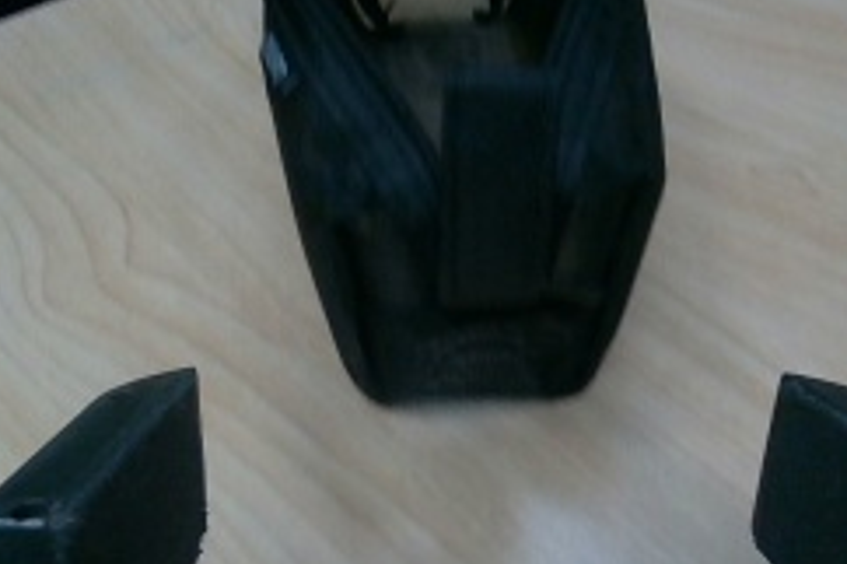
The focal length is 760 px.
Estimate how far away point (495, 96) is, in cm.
11.8
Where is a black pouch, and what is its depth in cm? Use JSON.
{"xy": [470, 131], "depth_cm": 12.2}
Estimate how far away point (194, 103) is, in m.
0.283
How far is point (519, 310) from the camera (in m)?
0.155
